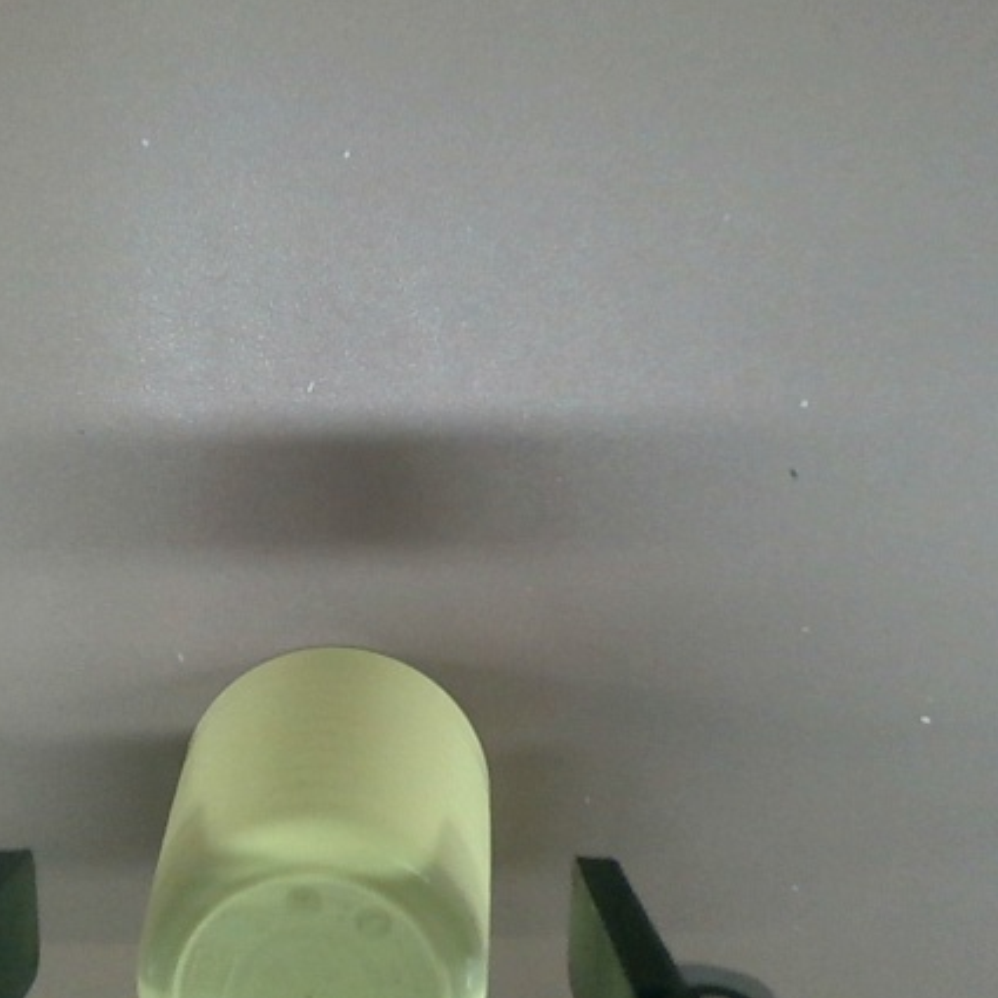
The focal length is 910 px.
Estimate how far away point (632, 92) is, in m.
0.20
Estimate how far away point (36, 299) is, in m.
0.21
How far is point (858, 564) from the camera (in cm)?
21.5
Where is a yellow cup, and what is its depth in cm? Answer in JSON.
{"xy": [311, 973], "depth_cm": 13.9}
